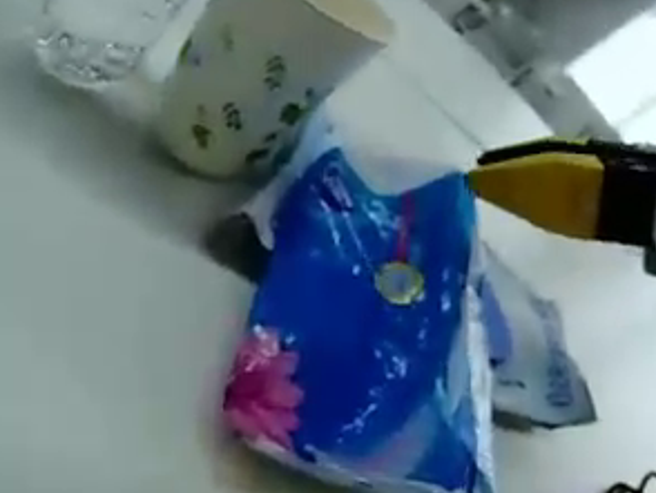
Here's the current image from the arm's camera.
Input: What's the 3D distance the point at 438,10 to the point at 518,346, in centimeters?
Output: Approx. 313.3 centimeters.
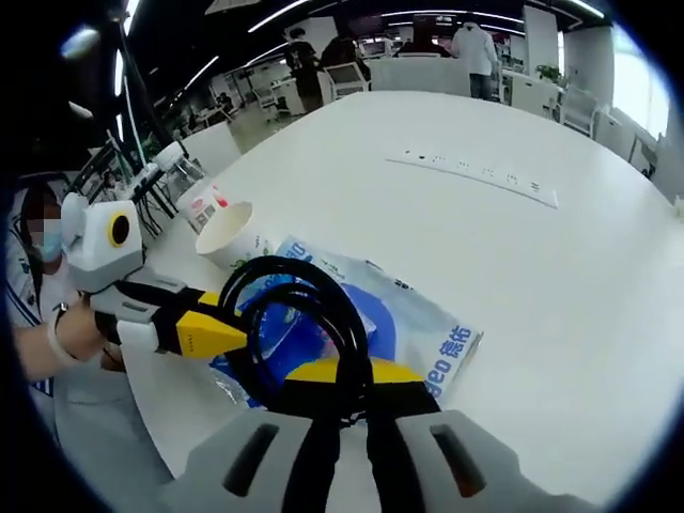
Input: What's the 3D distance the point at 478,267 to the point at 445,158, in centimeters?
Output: Approx. 22.0 centimeters.
